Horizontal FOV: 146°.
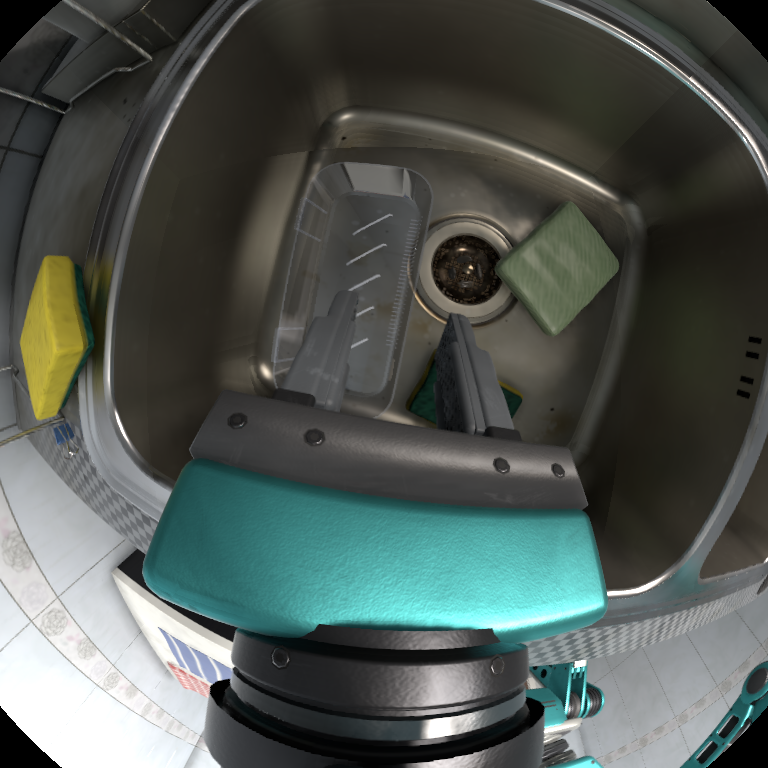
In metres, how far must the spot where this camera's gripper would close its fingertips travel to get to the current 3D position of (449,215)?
0.179

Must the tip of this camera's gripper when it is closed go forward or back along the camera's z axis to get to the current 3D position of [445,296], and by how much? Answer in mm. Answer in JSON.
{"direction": "forward", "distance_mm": 121}

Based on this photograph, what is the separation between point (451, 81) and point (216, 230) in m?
0.233

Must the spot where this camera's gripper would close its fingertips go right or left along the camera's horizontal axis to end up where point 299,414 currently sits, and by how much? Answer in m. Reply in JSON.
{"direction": "left", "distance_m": 0.027}

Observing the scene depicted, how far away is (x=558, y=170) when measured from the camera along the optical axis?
226 mm

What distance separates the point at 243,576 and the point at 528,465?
0.066 meters

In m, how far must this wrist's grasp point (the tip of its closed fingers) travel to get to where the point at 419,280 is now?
0.144

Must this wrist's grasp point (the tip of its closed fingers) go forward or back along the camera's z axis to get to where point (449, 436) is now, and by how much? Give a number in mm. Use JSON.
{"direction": "back", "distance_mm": 81}

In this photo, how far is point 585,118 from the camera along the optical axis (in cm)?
14.2

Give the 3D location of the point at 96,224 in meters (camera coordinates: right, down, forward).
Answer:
(-0.165, -0.091, 0.099)

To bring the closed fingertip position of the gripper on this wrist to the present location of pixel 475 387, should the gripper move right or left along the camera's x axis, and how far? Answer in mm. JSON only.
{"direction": "right", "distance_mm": 24}

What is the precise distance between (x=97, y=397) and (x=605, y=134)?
432 millimetres

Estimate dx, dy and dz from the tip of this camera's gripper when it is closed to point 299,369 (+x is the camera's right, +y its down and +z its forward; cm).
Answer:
(-3.4, 2.5, -6.0)

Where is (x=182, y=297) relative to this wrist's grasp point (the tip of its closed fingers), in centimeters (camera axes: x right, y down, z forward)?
(-14.4, -2.9, 1.7)

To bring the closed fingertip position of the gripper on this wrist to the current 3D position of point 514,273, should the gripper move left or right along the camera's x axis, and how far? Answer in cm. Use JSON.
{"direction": "right", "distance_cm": 10.6}

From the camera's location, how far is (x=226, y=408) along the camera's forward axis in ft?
0.205

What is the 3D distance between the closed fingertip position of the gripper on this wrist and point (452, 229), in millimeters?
168

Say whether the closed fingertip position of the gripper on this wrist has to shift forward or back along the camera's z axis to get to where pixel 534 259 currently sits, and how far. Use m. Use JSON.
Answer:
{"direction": "forward", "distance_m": 0.079}

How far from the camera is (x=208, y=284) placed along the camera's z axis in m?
0.190

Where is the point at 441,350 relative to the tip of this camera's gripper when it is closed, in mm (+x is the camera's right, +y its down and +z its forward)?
(21, 13, -3)
